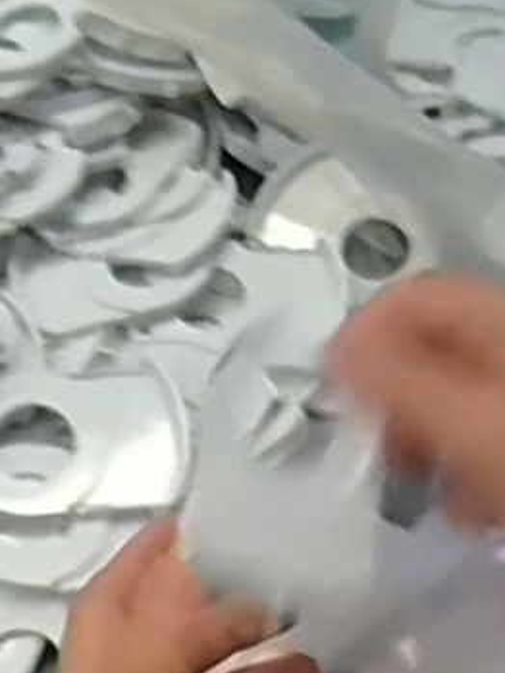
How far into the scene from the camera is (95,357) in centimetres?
44.3

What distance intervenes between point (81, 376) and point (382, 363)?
133 mm

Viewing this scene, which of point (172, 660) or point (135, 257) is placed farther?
point (135, 257)

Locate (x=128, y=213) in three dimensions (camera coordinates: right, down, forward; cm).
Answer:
(-5.2, -5.1, 47.9)

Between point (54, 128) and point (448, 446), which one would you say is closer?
point (448, 446)

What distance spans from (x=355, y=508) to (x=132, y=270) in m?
0.175

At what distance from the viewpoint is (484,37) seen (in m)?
0.576

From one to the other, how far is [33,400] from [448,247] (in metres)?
0.176

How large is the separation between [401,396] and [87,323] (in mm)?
159

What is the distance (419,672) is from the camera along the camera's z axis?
1.226 feet

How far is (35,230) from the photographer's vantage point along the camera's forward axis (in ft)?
1.565

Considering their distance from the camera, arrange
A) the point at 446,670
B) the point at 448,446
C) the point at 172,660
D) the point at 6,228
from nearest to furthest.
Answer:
the point at 172,660 < the point at 448,446 < the point at 446,670 < the point at 6,228

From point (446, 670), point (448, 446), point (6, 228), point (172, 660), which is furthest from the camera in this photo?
point (6, 228)

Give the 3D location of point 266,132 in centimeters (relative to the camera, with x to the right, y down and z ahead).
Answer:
(0.6, -9.1, 51.3)

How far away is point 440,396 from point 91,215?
201mm

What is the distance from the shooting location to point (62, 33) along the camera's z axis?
0.465 metres

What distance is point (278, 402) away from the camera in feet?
1.104

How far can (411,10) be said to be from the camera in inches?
24.71

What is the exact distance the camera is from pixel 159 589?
0.926 feet

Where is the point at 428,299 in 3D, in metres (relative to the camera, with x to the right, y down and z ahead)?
(0.050, -0.011, 0.336)

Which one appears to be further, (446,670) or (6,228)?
(6,228)

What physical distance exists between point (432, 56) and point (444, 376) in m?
0.290

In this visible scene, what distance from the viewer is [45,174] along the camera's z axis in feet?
1.526
